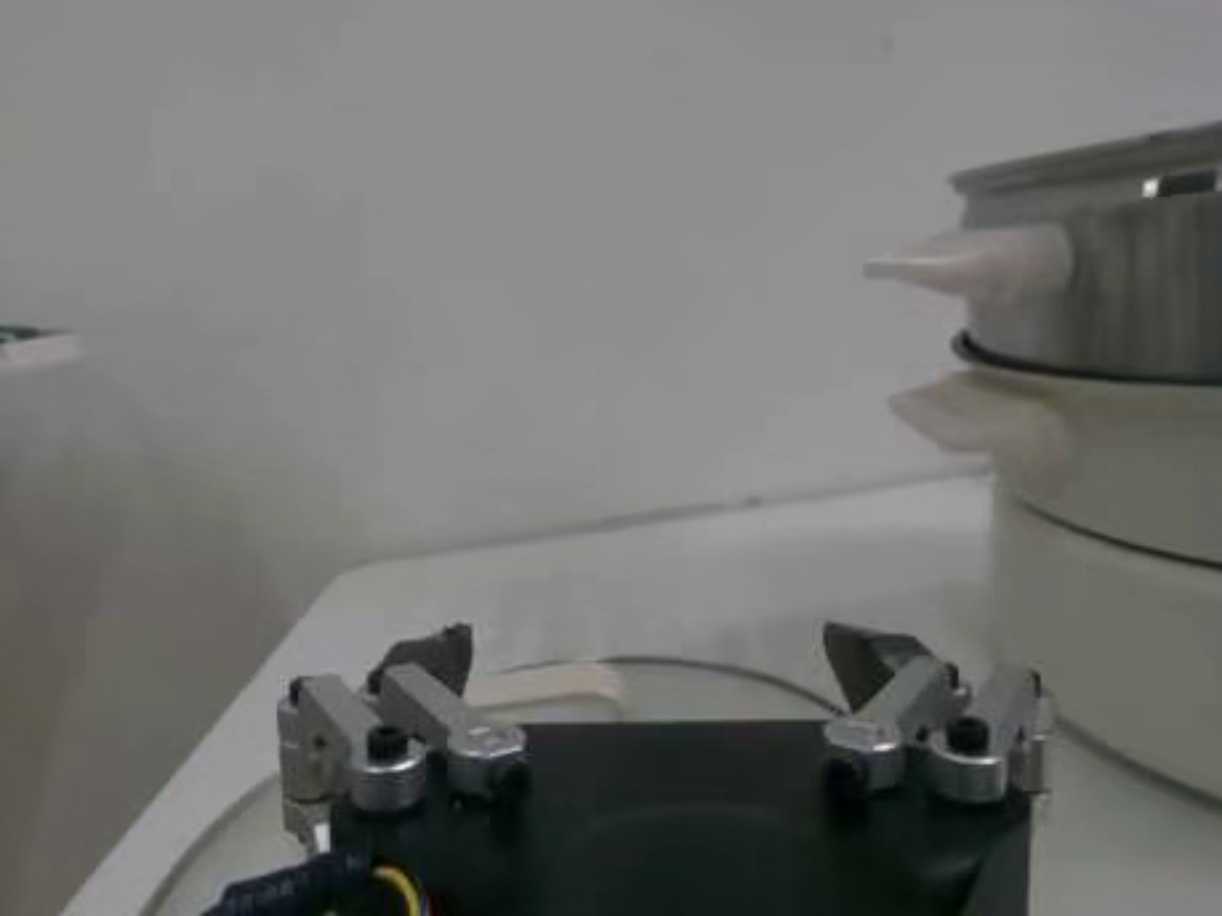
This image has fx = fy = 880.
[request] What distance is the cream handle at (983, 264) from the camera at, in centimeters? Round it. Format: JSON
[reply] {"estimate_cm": 29}
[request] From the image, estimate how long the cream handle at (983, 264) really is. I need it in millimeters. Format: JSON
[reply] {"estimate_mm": 75}
